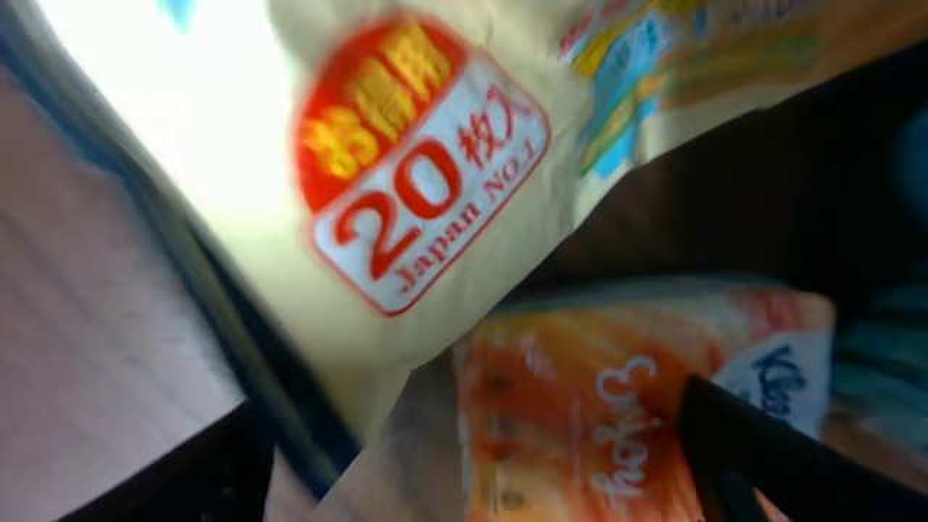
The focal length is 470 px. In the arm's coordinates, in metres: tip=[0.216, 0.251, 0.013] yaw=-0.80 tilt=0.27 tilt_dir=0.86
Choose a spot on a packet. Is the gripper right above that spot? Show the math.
Packet: at (574, 363)
Where the gripper would land: (458, 431)
Offset right in the image ≈ 0.021 m
Offset up in the image ≈ 0.017 m
Image right, in the arm's axes = (cos(yaw), sin(yaw)) = (cos(-0.80), sin(-0.80)) = (0.697, -0.717)
Image up, in the arm's axes = (-sin(yaw), cos(yaw)) = (0.717, 0.697)
Move = offset right · image right + offset up · image up = 0.021 · (0.697, -0.717) + 0.017 · (0.717, 0.697) = (0.027, -0.003) m
Target = tip + move = (0.216, 0.251) + (0.027, -0.003) = (0.243, 0.248) m
Length of the move = √(0.027² + (-0.003)²) = 0.027 m
Lined up (within 0.02 m)? 0.027 ≥ 0.02, so no
